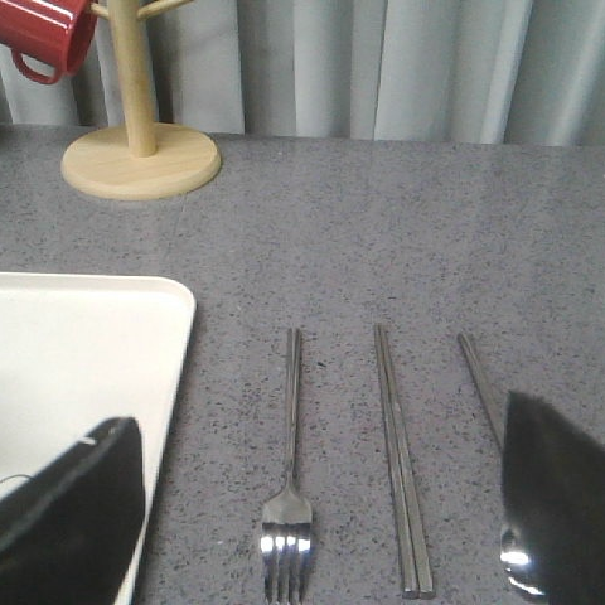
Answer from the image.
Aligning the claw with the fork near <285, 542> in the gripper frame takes 19 mm left and 147 mm down.
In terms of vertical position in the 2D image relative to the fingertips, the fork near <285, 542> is further down.
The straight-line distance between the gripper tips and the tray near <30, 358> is 332 mm.
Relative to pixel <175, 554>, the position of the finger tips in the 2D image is higher.
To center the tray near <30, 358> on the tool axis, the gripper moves 184 mm left and 109 mm down.
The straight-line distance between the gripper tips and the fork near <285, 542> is 202 mm.
